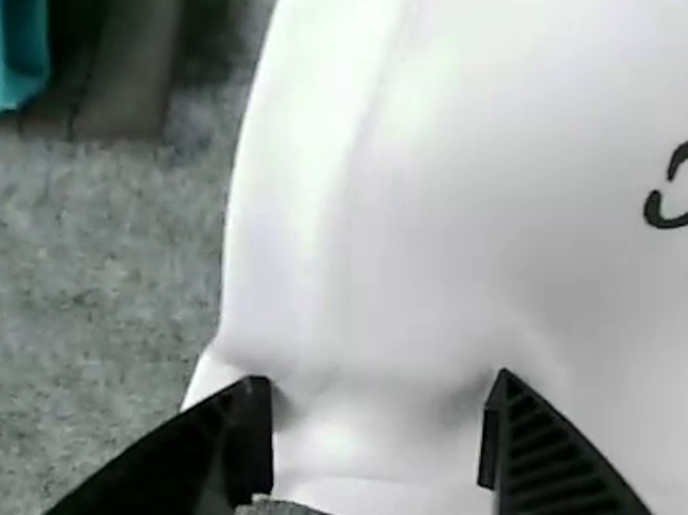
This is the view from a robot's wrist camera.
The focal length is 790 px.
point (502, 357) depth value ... 135 mm
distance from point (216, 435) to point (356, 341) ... 33 mm
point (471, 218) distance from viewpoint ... 126 mm
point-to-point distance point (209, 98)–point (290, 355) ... 46 mm
